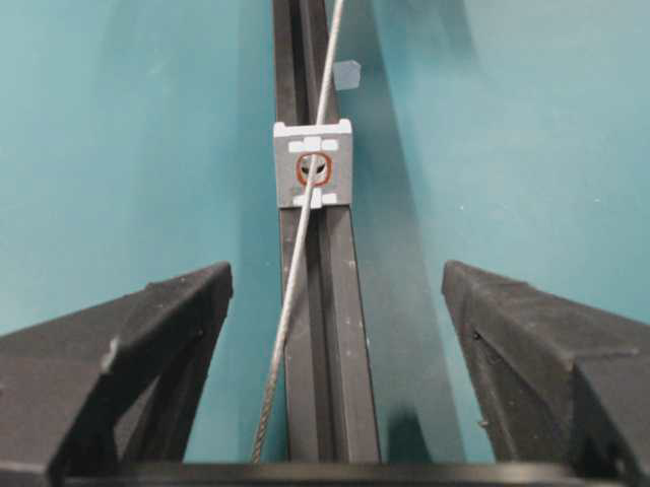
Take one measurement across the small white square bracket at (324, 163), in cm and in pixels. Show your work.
Actual span ≈ 1.9 cm
Opposite edges: (276, 165), (352, 162)
Apparent span = √((352 - 276)² + (165 - 162)²) = 76 px
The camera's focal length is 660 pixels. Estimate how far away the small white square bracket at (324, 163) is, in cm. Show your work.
Depth = focal length × actual span / apparent span = 660 × 1.9 / 76 = 16.5 cm
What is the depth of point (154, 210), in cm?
22.7
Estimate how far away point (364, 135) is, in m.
0.254
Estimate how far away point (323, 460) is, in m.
0.140
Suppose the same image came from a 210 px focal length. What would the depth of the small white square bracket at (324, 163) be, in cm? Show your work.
Depth = focal length × actual span / apparent span = 210 × 1.9 / 76 = 5.2 cm
